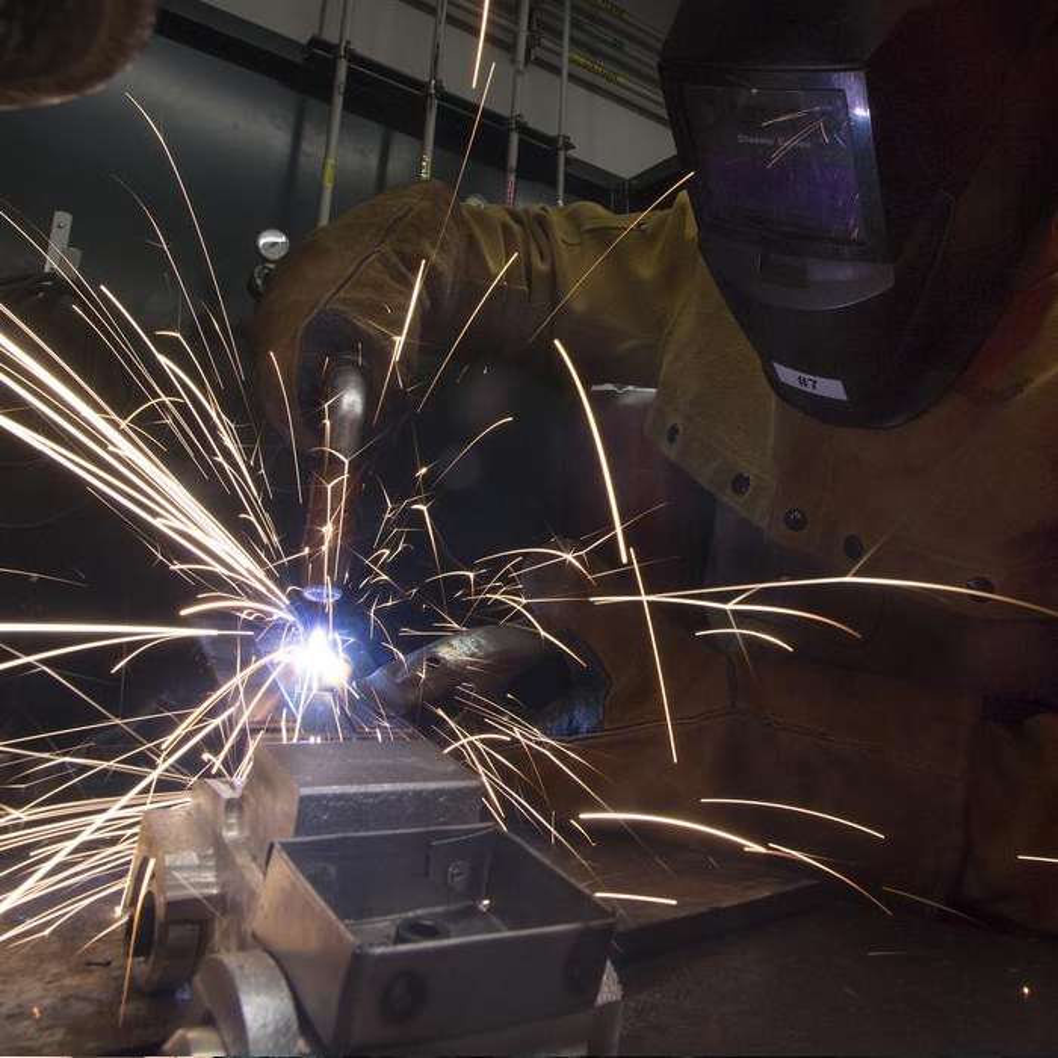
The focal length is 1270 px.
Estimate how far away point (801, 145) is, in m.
0.762
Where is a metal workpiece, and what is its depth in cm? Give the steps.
Position in the image: (363, 916)
Endpoints: (136, 866), (612, 975)
Span in the image = √((612 − 136)² + (975 − 866)²) = 488 px
Physical span ≈ 22.9 cm
Depth = focal length × physical span / span in the image = 1270 × 22.9 / 488 = 59.6 cm
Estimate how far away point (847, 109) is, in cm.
73.2
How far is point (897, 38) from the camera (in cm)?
71.0
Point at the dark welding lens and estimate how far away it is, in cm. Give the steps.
Position in the image: (777, 159)
Endpoints: (683, 91), (863, 219)
Span in the image = √((863 − 683)² + (219 − 91)²) = 221 px
Physical span ≈ 13.5 cm
Depth = focal length × physical span / span in the image = 1270 × 13.5 / 221 = 77.6 cm
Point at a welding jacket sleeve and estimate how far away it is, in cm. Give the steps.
Position in the image: (455, 281)
Endpoints: (256, 318), (694, 266)
Span in the image = √((694 − 256)² + (318 − 266)²) = 441 px
Physical span ≈ 36.3 cm
Depth = focal length × physical span / span in the image = 1270 × 36.3 / 441 = 104.5 cm
